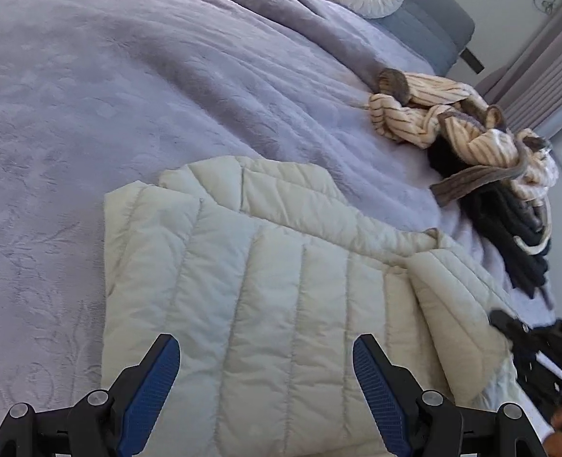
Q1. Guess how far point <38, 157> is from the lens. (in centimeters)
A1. 18 centimeters

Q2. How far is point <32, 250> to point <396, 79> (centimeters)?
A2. 68 centimeters

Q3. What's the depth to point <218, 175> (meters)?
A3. 0.23 meters

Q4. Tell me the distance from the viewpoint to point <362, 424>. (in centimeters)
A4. 16 centimeters

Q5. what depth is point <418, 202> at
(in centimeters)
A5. 41 centimeters

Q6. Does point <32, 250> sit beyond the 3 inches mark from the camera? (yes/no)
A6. yes

